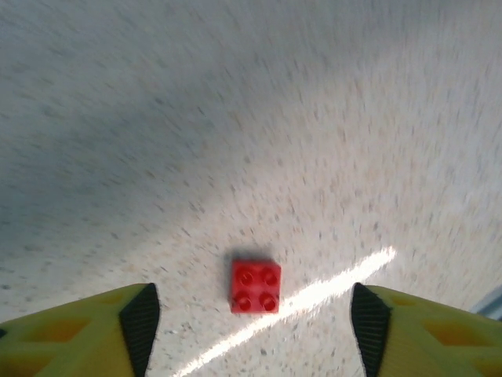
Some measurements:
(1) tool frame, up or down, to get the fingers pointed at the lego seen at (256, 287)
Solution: down
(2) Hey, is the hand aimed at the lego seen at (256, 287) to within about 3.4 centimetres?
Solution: no
